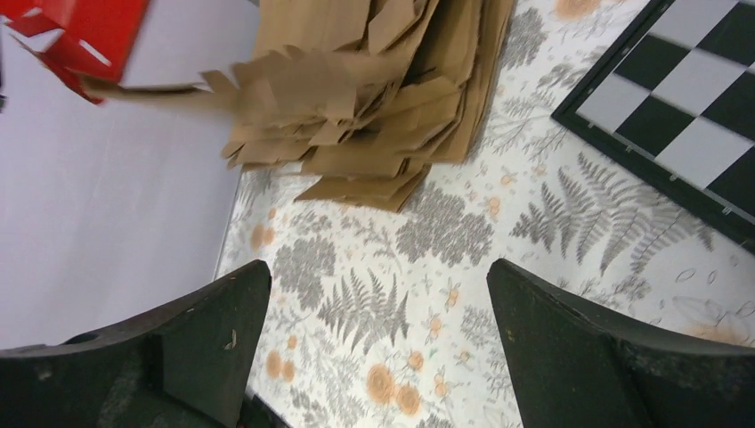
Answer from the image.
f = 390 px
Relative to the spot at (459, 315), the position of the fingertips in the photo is higher.
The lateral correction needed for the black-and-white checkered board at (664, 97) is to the right.
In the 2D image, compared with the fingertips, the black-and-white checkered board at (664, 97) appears higher.
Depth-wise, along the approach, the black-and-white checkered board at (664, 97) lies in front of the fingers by 15.5 centimetres.
